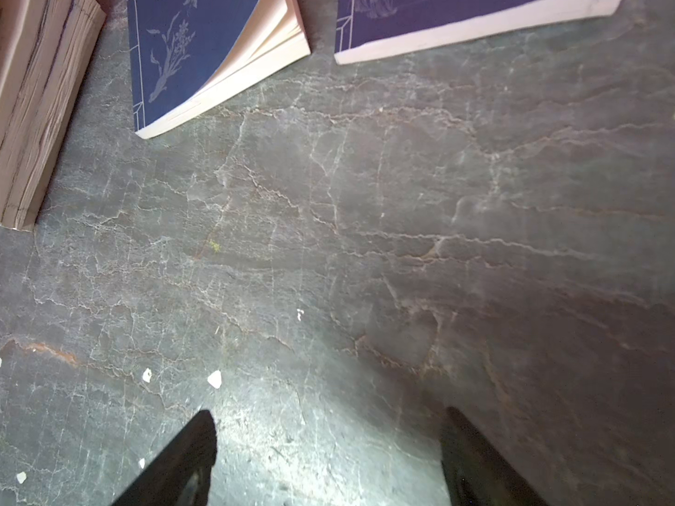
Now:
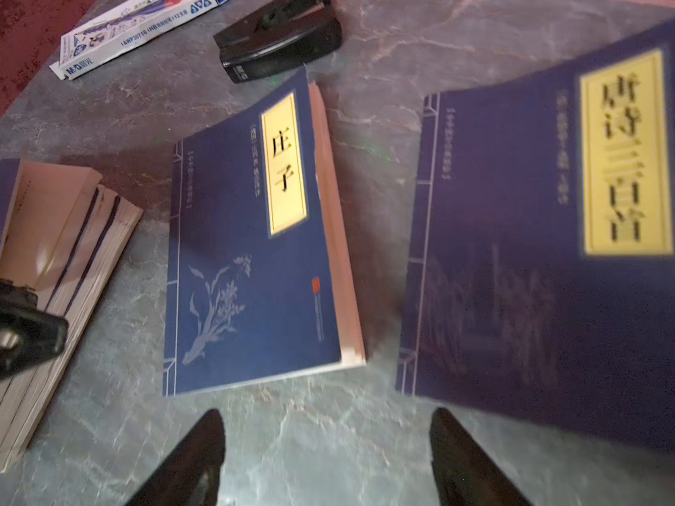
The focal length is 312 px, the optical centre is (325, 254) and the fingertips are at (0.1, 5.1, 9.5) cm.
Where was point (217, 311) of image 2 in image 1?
[173, 51]
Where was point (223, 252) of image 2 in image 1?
out of view
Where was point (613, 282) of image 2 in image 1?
out of view
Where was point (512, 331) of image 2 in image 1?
out of view
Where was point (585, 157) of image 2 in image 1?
out of view
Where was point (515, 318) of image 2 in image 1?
out of view
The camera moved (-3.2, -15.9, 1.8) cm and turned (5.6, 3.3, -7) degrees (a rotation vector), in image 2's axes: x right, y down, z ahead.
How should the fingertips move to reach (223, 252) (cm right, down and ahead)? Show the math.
Same point in image 1: out of view, so can't triangulate
Depth by eye: about 21.8 cm
Right of the camera = (x - centre x) * depth / focal length = (223 - 325) * 21.8 / 312 = -7.1 cm
Down from the camera = (y - centre y) * depth / focal length = (252 - 254) * 21.8 / 312 = -0.1 cm
From the fingertips = (right, down, depth) - fingertips = (-7.1, -0.1, 21.8) - (0.1, 5.1, 9.5) = (-7.2, -5.2, 12.3) cm
Between the fingers? no
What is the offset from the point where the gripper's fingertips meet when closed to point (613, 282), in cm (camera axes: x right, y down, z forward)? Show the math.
Same point in image 1: out of view, so can't triangulate
Depth by eye: about 15.2 cm
Right of the camera = (x - centre x) * depth / focal length = (613 - 325) * 15.2 / 312 = 14.0 cm
Down from the camera = (y - centre y) * depth / focal length = (282 - 254) * 15.2 / 312 = 1.4 cm
From the fingertips = (right, down, depth) - fingertips = (14.0, 1.4, 15.2) - (0.1, 5.1, 9.5) = (13.9, -3.7, 5.7) cm
Between the fingers? no
